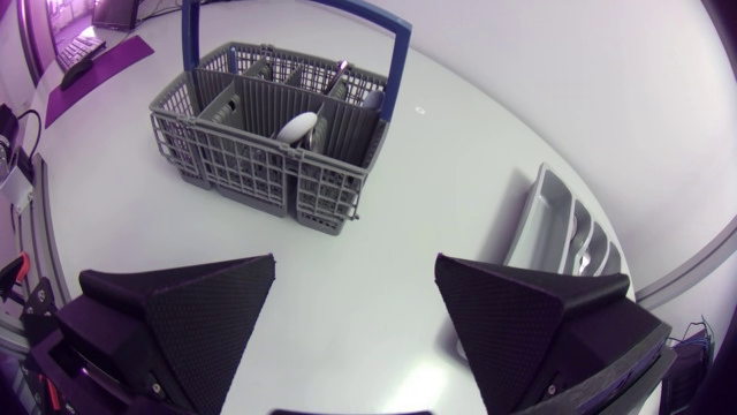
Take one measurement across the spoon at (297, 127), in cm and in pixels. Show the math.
Physical size: about 3.3 cm
Endpoints: (282, 142), (313, 112)
Size in pixels = sqrt((313 - 282)^2 + (142 - 112)^2) = 43 px
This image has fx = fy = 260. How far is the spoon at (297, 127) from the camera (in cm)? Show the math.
Distance from the camera = focal length * physical size / size in pixels = 260 * 3.3 / 43 = 20.0 cm
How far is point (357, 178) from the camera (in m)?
0.192
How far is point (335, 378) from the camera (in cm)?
19.9
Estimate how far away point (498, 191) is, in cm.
38.6
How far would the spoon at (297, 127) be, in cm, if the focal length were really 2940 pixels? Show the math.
Distance from the camera = focal length * physical size / size in pixels = 2940 * 3.3 / 43 = 225.6 cm
